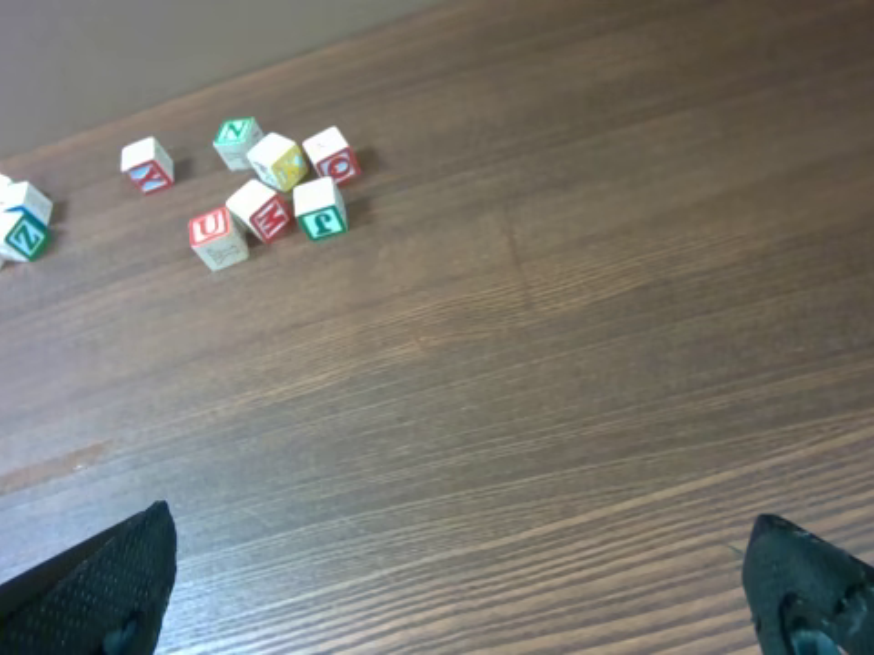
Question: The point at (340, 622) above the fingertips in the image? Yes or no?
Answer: No

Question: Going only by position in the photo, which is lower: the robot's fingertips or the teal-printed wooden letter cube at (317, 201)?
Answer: The robot's fingertips

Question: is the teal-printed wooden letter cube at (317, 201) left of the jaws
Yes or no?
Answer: Yes

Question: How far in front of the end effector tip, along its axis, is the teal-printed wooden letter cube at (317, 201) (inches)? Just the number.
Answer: 13.6

